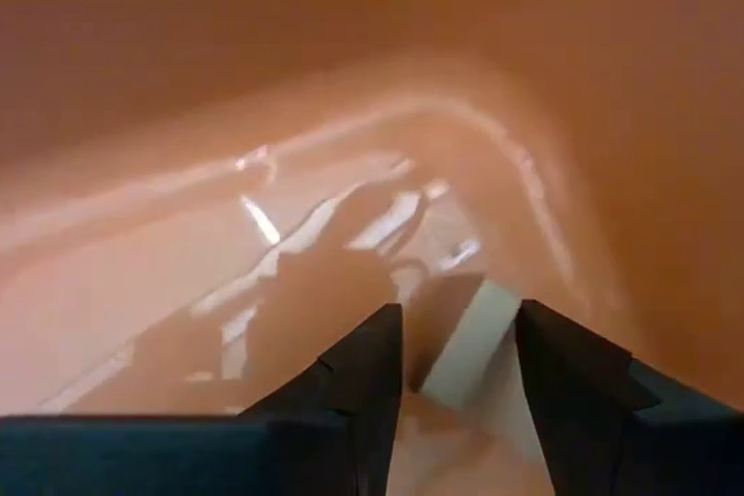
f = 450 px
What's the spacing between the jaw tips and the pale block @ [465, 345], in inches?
0.2in away.
